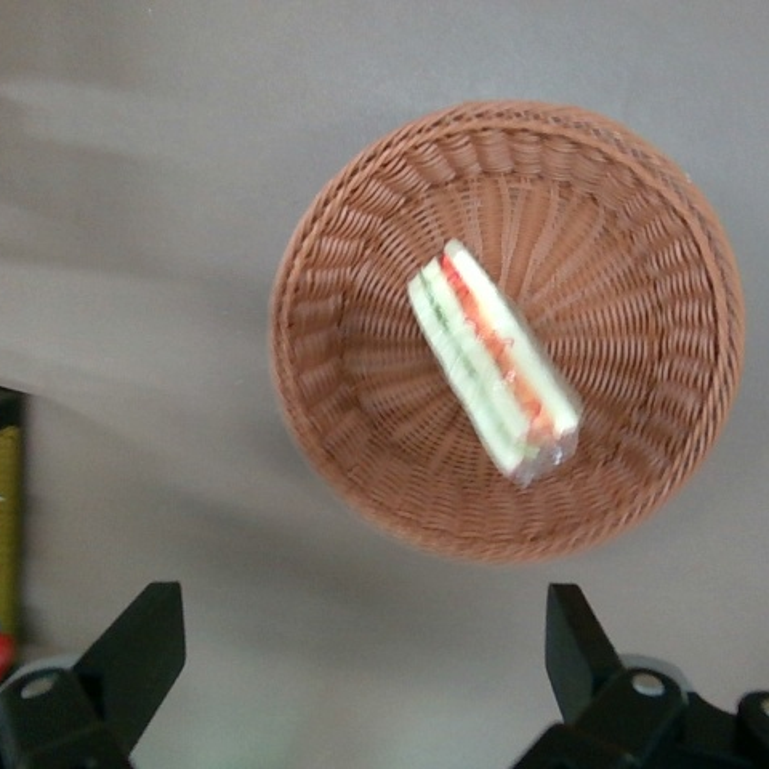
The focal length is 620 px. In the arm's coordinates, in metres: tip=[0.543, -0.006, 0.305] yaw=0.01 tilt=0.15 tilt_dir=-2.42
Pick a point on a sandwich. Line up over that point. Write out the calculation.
Sandwich: at (494, 366)
Where the gripper would land: (443, 358)
Gap right in the picture: about 0.034 m
Gap up in the picture: about 0.017 m
Picture right, in the arm's axes = (cos(yaw), sin(yaw)) = (cos(0.01), sin(0.01)) = (1.000, 0.010)
Picture up, in the arm's axes = (-sin(yaw), cos(yaw)) = (-0.010, 1.000)
Move = gap right * picture right + gap up * picture up = 0.034 * (1.000, 0.010) + 0.017 * (-0.010, 1.000) = (0.034, 0.017) m
Target = tip + move = (0.543, -0.006) + (0.034, 0.017) = (0.577, 0.011) m
Length of the move = sqrt(0.034^2 + 0.017^2) = 0.038 m
Lined up before the move (within 0.02 m)? 0.038 >= 0.02, so no
